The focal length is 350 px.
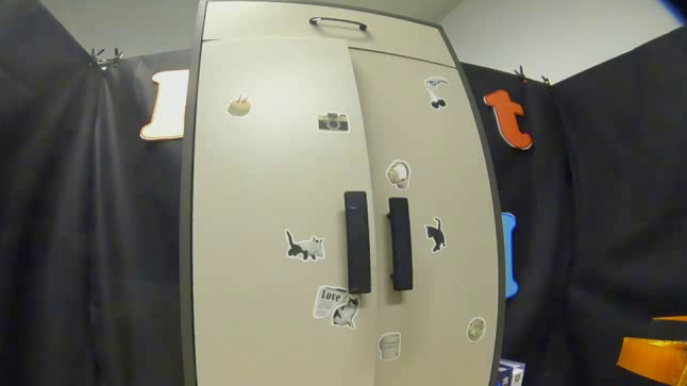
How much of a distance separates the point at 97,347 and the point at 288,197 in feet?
2.939

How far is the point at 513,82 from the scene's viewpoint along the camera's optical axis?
4.328ft

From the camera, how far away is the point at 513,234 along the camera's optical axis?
1132 millimetres

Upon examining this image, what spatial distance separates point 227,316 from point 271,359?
0.086 m

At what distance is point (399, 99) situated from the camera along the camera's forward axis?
62.9cm

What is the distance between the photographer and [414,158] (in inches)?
23.82

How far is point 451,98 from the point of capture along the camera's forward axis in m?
0.677

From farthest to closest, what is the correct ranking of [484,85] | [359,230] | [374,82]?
1. [484,85]
2. [374,82]
3. [359,230]

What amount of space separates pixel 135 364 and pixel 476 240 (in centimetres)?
99.9

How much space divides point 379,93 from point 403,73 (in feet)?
0.291

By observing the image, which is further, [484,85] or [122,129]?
[484,85]

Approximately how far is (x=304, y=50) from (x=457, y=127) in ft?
1.143

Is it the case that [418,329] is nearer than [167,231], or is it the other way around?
[418,329]

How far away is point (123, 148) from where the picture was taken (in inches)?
34.50

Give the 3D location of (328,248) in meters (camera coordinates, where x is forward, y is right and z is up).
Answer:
(0.414, -0.018, -0.077)

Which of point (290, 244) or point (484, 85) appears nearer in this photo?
point (290, 244)

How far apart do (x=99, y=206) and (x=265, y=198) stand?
73.9 centimetres

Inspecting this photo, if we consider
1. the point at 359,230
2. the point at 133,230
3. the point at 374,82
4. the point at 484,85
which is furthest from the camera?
the point at 484,85

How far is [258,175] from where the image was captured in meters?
0.426

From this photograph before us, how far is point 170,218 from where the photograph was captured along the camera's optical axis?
909mm

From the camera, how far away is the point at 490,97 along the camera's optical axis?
127.2 cm

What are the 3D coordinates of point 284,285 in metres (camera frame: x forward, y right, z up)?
(0.395, -0.070, -0.128)

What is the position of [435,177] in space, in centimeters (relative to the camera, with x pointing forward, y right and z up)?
(61.2, 17.1, 3.7)
